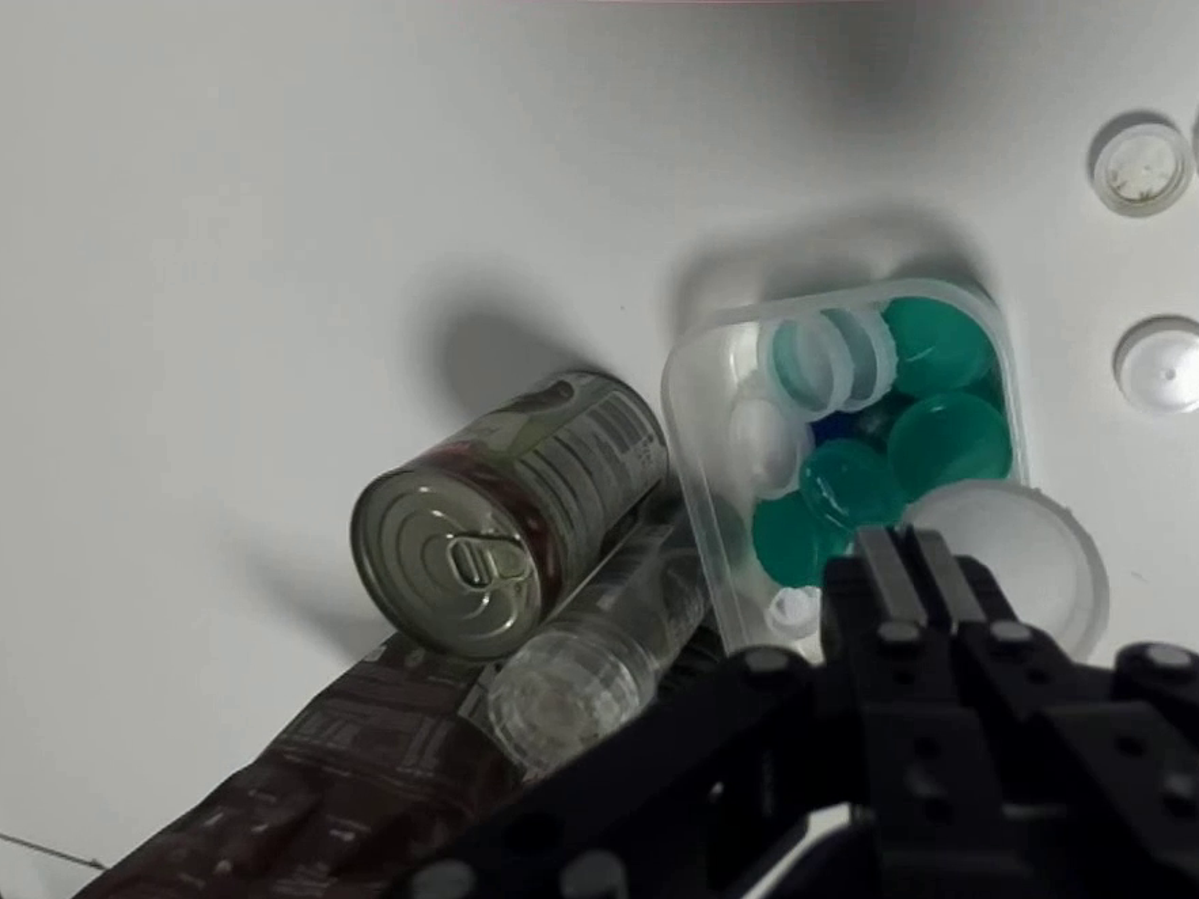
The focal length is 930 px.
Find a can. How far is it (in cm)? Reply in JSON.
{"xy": [489, 524], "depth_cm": 30.0}
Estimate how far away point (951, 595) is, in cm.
14.2
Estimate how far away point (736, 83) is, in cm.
32.1
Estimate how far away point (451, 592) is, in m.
0.318
